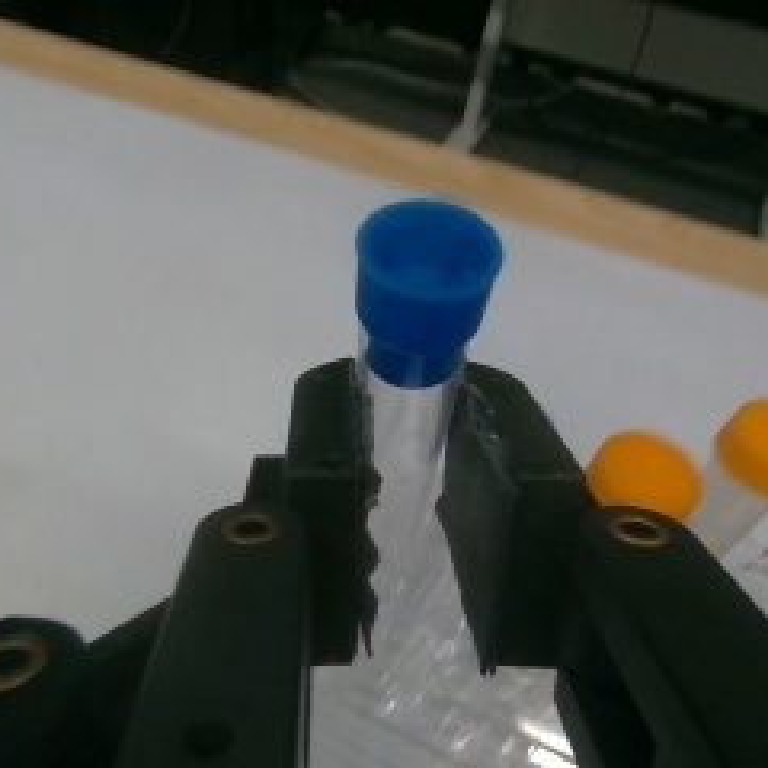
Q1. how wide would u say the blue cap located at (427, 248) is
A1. roughly 1.3 centimeters

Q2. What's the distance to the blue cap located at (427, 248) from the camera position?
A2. About 7.4 centimeters from the camera.

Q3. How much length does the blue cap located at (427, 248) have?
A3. That's around 2.1 centimeters.

